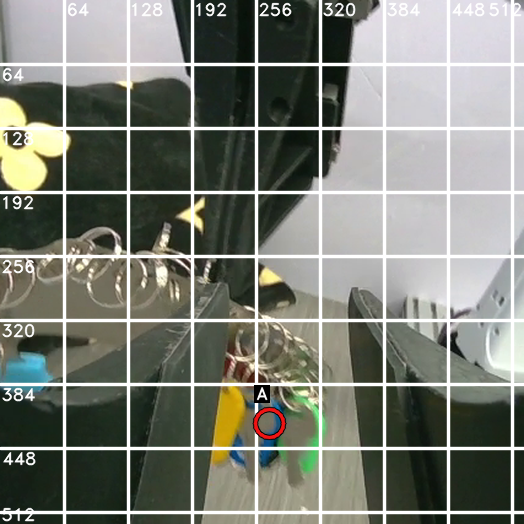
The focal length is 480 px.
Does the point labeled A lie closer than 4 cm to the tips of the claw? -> No
